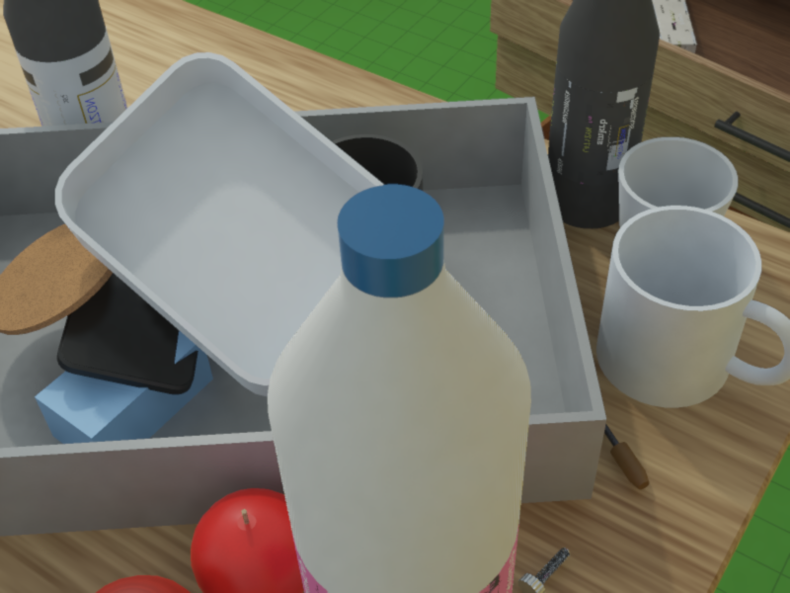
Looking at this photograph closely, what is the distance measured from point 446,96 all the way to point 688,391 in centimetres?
137.9

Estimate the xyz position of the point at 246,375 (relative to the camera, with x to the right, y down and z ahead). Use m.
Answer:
(-0.077, 0.041, 0.560)

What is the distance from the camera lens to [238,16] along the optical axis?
2.13 metres

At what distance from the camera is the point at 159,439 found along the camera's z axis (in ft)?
1.78

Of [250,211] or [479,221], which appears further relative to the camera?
[479,221]

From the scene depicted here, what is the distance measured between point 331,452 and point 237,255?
0.961 feet

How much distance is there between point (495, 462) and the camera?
0.34 meters

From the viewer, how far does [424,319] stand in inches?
12.37

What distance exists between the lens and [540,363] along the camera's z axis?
0.66 meters

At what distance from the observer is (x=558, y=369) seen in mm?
649

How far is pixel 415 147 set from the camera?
735 mm

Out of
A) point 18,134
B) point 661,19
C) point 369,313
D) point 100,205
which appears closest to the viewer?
point 369,313

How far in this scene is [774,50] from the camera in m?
1.44

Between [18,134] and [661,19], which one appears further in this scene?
[661,19]

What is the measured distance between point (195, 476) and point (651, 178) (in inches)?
13.52

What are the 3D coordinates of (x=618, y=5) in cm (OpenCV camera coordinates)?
(12.8, -16.6, 62.0)

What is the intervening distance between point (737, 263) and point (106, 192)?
36.3 centimetres
